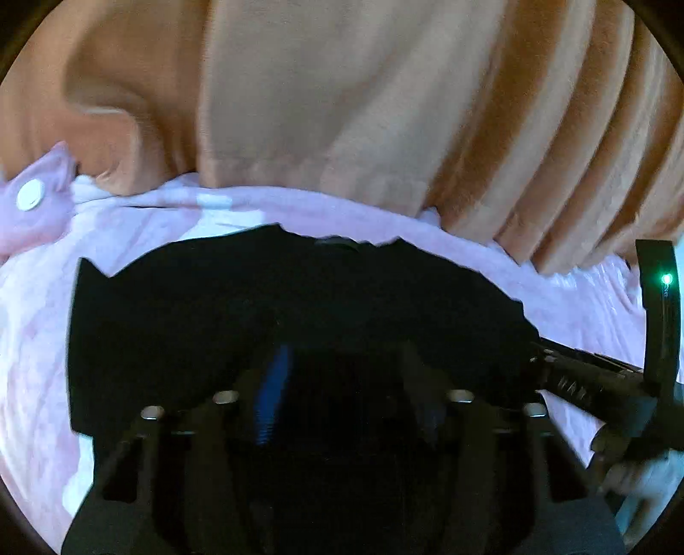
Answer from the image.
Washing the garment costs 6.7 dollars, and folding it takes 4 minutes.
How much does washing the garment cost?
Washing the garment costs 6.7 dollars.

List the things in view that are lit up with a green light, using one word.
Gripper

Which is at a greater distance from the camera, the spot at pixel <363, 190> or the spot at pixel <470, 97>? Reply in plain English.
Of the spot at pixel <363, 190> and the spot at pixel <470, 97>, the more distant from the viewpoint is the spot at pixel <363, 190>.

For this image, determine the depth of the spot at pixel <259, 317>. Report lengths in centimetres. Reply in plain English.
From where the picture was taken, the spot at pixel <259, 317> is about 21.3cm away.

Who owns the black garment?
Can't tell from the photo.

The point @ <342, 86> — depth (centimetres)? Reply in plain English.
The point @ <342, 86> is at a depth of 19.7cm.

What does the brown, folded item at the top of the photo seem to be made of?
It seems to be made of soft fabric.

